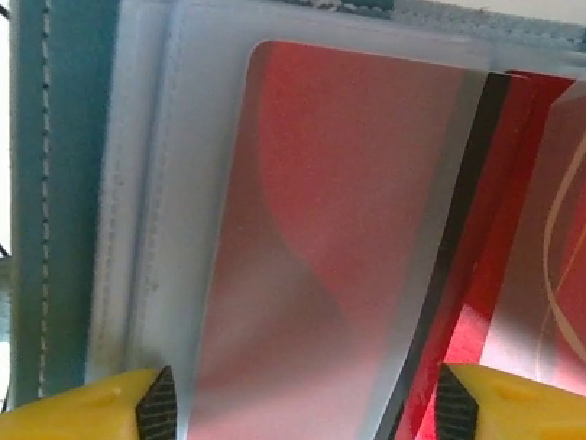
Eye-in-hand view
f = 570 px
Query: Find how much deeper pixel (x=345, y=411) is than pixel (x=73, y=355) in this image. Round it. Reply in plain English.
Result: The camera's distance to pixel (x=345, y=411) is greater than its distance to pixel (x=73, y=355) by 3 centimeters.
Query: Find how much deeper pixel (x=366, y=403) is than pixel (x=68, y=115) in this image. Round it. Reply in plain English.
Result: The camera's distance to pixel (x=366, y=403) is greater than its distance to pixel (x=68, y=115) by 5 centimeters.
Query: Find how much deeper pixel (x=400, y=432) is than pixel (x=139, y=193) in this image. Round it. Reply in plain English.
Result: The camera's distance to pixel (x=400, y=432) is greater than its distance to pixel (x=139, y=193) by 5 centimeters.
